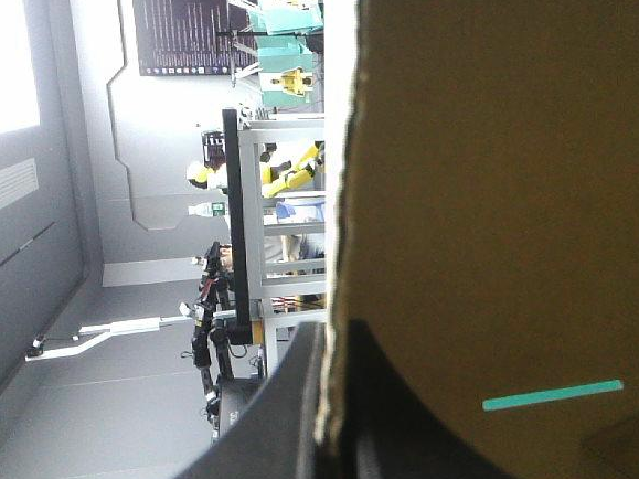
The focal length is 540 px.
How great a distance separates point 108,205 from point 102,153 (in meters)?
0.518

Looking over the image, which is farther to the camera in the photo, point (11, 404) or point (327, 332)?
point (11, 404)

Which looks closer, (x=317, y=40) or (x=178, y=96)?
(x=317, y=40)

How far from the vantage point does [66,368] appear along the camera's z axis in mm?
4438

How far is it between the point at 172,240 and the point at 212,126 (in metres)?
2.892

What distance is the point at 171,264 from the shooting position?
567.8 centimetres

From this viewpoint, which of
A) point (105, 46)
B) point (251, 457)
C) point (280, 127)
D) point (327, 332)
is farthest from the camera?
point (105, 46)

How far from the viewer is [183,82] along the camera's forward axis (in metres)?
5.144

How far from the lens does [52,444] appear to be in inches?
148.10

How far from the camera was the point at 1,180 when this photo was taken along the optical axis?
407.6 cm

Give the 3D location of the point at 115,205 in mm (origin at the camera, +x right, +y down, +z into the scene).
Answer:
(-2010, -335, 5428)

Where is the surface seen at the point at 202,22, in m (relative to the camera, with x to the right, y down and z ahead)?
(-1.090, -2.028, 5.058)

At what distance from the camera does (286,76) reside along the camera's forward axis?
11.372ft

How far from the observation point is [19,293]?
14.364 ft

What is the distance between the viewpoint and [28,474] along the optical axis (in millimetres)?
3562

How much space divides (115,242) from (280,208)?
2.428 metres

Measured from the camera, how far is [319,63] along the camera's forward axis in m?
3.463

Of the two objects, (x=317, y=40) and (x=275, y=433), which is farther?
(x=317, y=40)

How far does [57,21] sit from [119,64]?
58.3cm

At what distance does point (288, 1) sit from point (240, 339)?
2.065m

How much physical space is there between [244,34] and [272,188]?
3.268 feet

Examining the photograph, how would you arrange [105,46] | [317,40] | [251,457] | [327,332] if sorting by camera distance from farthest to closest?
[105,46] > [317,40] > [327,332] > [251,457]

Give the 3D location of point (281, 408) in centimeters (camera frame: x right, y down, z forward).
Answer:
(-0.6, 2.5, 8.2)
